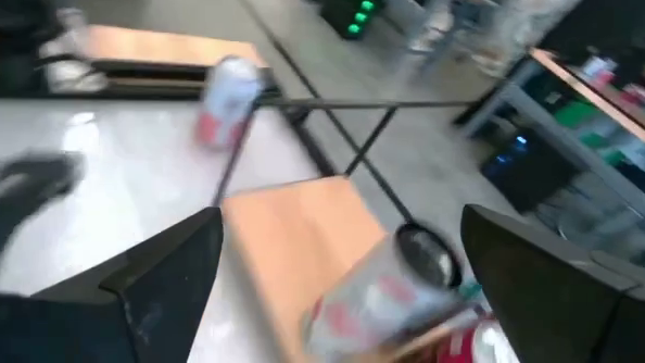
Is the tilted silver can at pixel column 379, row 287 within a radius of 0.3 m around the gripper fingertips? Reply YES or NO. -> YES
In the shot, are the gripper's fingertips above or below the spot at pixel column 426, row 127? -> below
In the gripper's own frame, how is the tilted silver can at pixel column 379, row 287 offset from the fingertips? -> right by 0.039 m, down by 0.104 m, forward by 0.100 m
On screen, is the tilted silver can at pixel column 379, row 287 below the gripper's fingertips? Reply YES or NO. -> YES
